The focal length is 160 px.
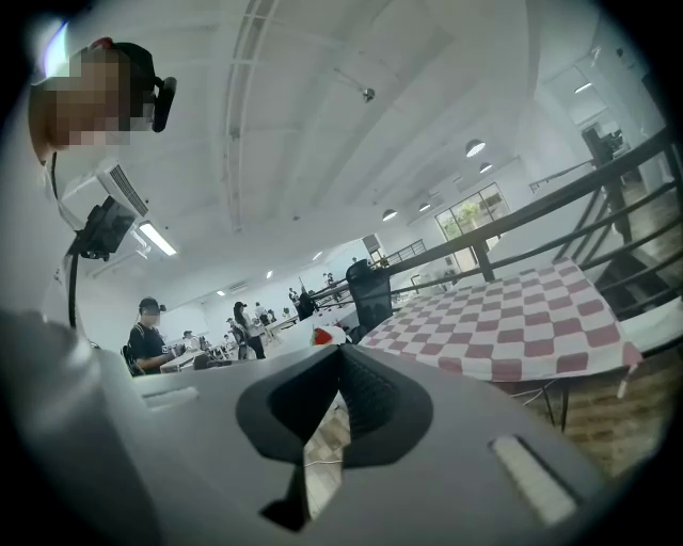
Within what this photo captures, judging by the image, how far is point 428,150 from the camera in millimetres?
3910

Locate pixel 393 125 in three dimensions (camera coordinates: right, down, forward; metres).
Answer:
(1.186, -3.316, 2.883)

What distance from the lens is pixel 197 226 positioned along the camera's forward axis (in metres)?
3.152

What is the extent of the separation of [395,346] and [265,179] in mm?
3875

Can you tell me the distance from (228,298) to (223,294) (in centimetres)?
21.4

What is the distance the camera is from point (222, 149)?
5.870ft

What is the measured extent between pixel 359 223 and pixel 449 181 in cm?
397.9

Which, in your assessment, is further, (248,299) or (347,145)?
(248,299)

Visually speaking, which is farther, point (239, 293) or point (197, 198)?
point (239, 293)

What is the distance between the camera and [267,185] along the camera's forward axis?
10.784 ft

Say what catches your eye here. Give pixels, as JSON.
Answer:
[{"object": "checked table", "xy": [502, 321]}]

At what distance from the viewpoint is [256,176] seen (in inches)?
113.85

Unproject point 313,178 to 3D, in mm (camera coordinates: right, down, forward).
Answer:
(-727, -2355, 3821)

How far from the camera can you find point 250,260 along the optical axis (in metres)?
4.483

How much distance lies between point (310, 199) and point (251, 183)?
6.153ft

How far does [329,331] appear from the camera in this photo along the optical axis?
12.93 inches

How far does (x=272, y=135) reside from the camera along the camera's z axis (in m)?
2.220

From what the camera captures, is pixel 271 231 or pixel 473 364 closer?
pixel 473 364
